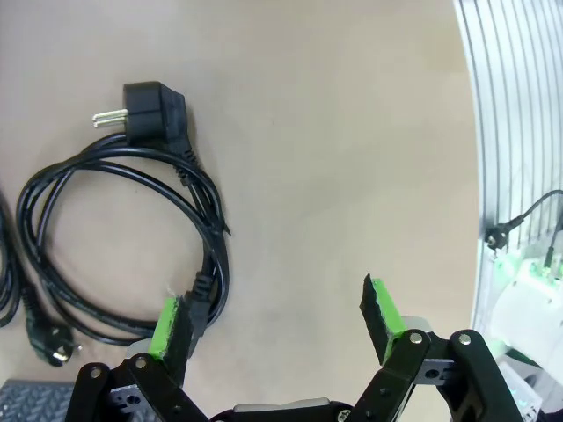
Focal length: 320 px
[request] Hey, which is nearer the camera, the spot at pixel [90, 79] or the spot at pixel [393, 163]? Tell me briefly.
[reply] The spot at pixel [90, 79] is nearer.
[request] Hey, which is nearer the camera, the spot at pixel [261, 352] or the spot at pixel [538, 344]? Tell me briefly.
[reply] The spot at pixel [261, 352] is nearer.
[request] Hey, which is nearer the camera, the spot at pixel [436, 62] or the spot at pixel [271, 388]? Tell me briefly.
[reply] The spot at pixel [436, 62] is nearer.
[request] depth of the spot at pixel [172, 220]
Roughly is fine. Tell me briefly.
[reply] Somewhere near 202 mm.
[request] How far are the spot at pixel [261, 352] and the spot at pixel [172, 220] from each other? Roughly is fine. Tell me briefly.
[reply] My estimate is 126 mm.
